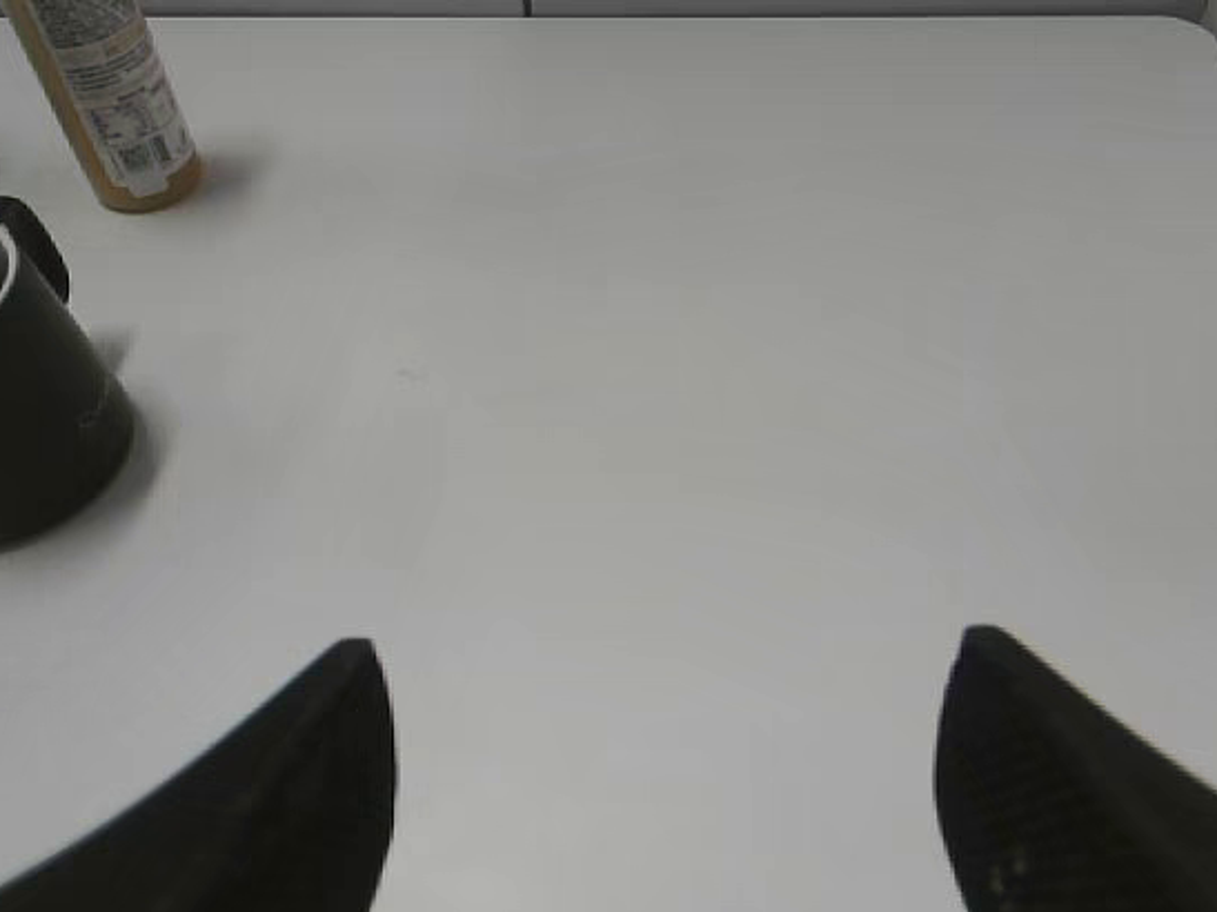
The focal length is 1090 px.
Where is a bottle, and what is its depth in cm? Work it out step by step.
Location: (92, 54)
Opposite edges: (59, 116), (161, 66)
Apparent size = √((161 − 59)² + (116 − 66)²) = 114 px
Physical size ≈ 5.0 cm
Distance from the camera = focal length × physical size ÷ apparent size = 1090 × 5.0 ÷ 114 = 47.8 cm
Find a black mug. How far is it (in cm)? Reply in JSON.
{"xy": [47, 412], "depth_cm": 37.4}
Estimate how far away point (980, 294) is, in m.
0.476
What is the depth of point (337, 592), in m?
0.384
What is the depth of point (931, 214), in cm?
51.1
